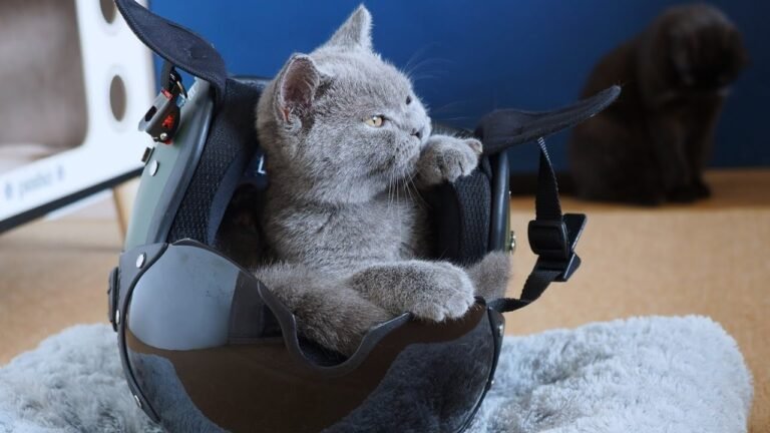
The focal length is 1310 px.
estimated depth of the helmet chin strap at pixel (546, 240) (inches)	33.5
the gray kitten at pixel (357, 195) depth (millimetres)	859
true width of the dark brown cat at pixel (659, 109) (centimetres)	18.2
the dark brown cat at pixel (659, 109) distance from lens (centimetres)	173.8
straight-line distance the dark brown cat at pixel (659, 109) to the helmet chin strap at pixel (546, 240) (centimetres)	93.7
